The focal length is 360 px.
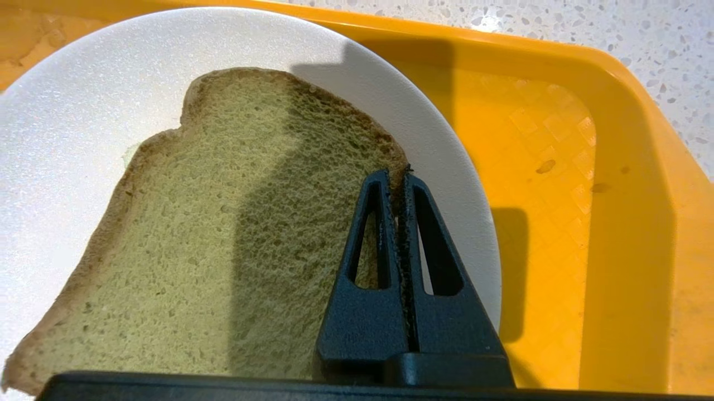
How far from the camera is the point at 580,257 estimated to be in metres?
0.145

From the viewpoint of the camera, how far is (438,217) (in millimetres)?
103

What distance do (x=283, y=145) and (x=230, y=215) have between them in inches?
1.17

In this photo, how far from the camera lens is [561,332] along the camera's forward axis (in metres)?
0.141

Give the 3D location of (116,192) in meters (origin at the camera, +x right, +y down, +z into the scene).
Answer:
(-0.085, -0.003, 0.124)

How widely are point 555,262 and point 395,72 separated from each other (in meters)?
0.098

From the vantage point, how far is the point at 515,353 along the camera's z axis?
0.139 meters

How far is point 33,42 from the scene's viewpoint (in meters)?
0.146

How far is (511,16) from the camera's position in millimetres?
160

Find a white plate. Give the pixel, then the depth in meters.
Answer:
(66,112), 0.122 meters

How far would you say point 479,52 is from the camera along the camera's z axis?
14.1cm

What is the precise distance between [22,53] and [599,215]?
0.244 metres

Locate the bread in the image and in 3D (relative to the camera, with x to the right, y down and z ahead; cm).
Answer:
(211, 223), at (-5.0, 0.8, 12.1)

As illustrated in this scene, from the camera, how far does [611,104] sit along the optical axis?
145 millimetres

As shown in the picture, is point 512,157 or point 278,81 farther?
point 512,157

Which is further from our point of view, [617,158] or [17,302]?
[617,158]

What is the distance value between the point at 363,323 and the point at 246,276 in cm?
5.7

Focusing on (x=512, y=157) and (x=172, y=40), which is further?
(x=512, y=157)

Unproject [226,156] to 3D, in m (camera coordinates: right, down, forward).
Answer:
(-0.046, -0.015, 0.122)
